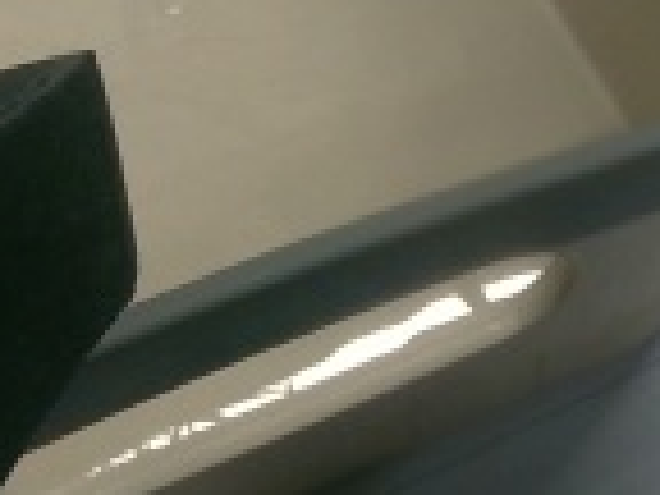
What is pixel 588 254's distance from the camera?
0.144m

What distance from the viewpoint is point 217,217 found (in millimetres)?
227

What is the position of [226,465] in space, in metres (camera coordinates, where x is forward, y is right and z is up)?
(0.162, -0.014, -0.033)

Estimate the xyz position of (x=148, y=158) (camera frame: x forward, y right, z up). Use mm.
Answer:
(238, -39, 21)

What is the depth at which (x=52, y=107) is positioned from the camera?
82 millimetres

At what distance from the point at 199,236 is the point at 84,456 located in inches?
2.07

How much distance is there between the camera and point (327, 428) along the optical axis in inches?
6.45

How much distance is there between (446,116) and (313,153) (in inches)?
1.23

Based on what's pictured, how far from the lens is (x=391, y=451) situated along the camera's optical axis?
191mm

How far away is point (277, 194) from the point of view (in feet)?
0.745

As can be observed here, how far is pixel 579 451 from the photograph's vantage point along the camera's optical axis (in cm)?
18.8

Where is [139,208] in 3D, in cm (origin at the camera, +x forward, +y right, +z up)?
(23.1, -4.0, 0.9)

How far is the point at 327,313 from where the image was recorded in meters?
0.121

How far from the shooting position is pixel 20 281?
0.080 m
